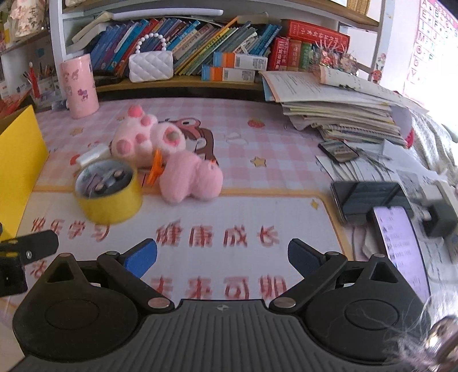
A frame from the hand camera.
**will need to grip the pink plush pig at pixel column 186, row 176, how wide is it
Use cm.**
7.7

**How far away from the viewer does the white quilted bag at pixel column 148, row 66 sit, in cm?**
49.3

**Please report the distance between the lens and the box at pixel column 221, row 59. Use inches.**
19.6

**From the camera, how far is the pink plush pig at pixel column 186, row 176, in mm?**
248

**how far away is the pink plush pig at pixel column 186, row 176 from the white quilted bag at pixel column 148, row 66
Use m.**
0.435

